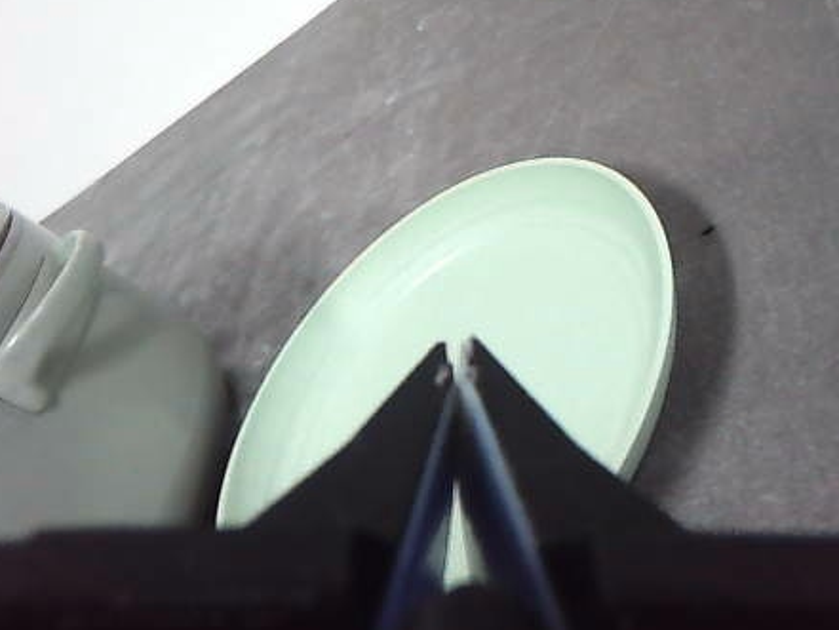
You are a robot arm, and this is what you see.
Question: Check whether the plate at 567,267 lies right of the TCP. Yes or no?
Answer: Yes

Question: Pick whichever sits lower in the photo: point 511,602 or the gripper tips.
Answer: Point 511,602

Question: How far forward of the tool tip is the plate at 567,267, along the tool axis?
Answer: About 175 millimeters

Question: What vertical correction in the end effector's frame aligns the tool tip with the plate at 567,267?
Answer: 68 millimeters down

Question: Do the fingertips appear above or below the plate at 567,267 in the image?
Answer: Below

